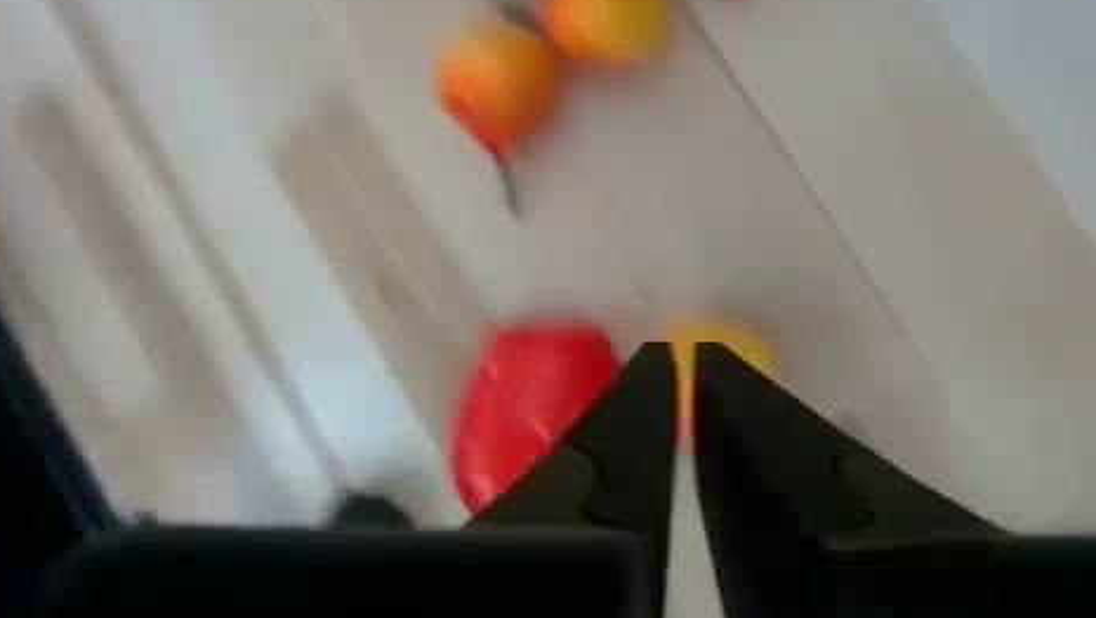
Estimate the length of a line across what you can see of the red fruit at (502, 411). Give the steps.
True size ≈ 5.2 cm
Edge pixels: (453, 467), (584, 321)
Size in pixels = √((584 − 453)² + (467 − 321)²) = 196 px
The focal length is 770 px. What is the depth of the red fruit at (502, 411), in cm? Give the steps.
Distance = focal length × true size ÷ size in pixels = 770 × 5.2 ÷ 196 = 20.4 cm
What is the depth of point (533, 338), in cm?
20.1
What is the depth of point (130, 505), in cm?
27.9
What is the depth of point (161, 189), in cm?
25.6
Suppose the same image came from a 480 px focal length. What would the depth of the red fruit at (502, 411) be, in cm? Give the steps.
Distance = focal length × true size ÷ size in pixels = 480 × 5.2 ÷ 196 = 12.7 cm
